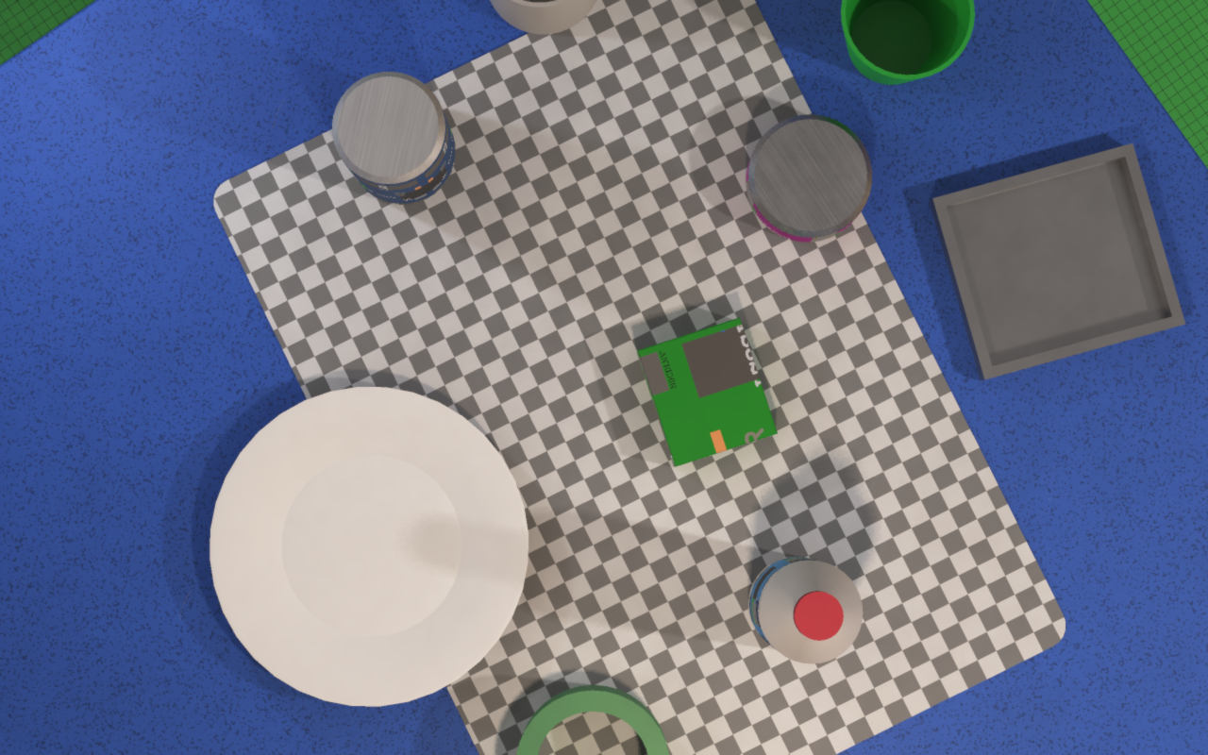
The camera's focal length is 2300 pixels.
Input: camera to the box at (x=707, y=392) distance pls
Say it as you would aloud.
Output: Five feet
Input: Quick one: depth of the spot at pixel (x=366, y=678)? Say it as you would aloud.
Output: Five feet
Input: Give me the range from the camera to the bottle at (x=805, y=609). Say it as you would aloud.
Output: Five feet
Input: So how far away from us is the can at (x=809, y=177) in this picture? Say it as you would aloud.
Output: Five feet
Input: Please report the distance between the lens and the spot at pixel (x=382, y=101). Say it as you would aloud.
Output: Five feet
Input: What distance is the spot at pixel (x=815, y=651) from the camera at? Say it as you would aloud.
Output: Five feet
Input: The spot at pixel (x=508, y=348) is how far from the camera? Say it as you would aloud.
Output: Five feet
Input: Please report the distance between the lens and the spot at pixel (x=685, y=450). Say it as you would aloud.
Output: Five feet
